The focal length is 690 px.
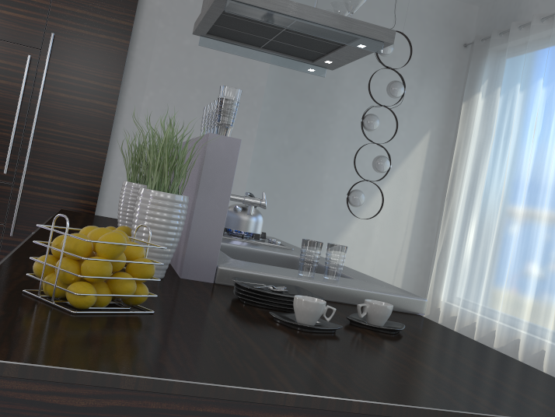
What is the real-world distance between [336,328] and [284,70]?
513 cm

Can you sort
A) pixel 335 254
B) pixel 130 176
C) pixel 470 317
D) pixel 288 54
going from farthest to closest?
pixel 470 317
pixel 288 54
pixel 130 176
pixel 335 254

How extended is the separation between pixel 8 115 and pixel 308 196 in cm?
277

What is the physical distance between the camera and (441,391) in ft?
4.05

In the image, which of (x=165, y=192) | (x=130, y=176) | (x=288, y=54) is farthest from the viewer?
(x=288, y=54)

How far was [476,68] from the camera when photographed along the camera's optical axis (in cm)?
660

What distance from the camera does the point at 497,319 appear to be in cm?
560

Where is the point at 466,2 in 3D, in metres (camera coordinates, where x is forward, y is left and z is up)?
(6.89, -1.93, 2.10)

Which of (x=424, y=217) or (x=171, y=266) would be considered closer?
(x=171, y=266)

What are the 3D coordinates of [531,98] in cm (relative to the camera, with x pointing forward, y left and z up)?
(563, -212, 92)

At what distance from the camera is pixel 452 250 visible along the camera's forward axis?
6352 millimetres

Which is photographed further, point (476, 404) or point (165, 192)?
point (165, 192)

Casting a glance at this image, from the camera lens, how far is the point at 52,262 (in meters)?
1.42

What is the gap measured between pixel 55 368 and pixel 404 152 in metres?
6.13

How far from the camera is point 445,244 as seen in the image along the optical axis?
6.59 meters

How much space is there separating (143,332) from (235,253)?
188 centimetres

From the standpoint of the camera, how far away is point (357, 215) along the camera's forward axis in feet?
22.1

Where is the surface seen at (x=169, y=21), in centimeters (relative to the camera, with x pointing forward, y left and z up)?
(537, 84, 145)

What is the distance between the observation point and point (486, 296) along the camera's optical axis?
5702 millimetres

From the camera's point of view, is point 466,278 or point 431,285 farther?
point 431,285

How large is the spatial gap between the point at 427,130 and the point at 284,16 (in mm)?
3864

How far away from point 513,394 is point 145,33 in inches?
181

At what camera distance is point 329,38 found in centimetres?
337
